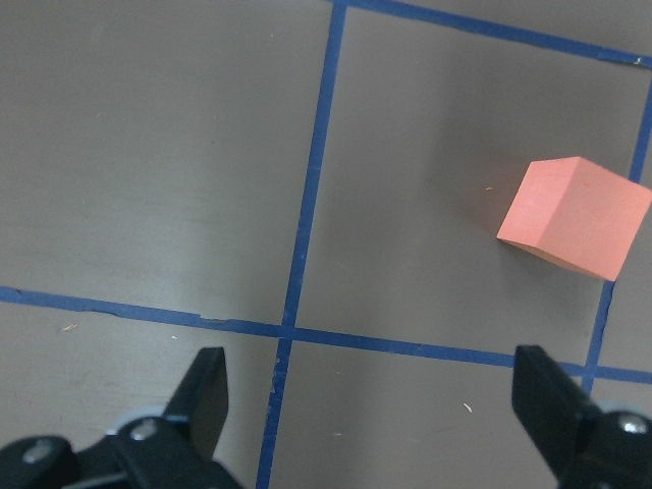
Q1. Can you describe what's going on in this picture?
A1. A camera looks down at a scuffed grey surface marked with a grid of blue lines. A salmon-orange block sits on the right, over one of the lines. Two dark gripper fingers poke in from the bottom corners.

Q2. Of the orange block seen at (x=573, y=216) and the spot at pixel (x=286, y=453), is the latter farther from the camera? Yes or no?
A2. yes

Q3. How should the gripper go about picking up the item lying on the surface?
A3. Line the jaws up with two opposite sides, then close them gently before lifting.

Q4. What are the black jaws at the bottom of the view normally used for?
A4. They are used to grasp and hold objects so they can be picked up and moved.

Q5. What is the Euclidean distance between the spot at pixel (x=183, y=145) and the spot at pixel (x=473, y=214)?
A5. 213 millimetres

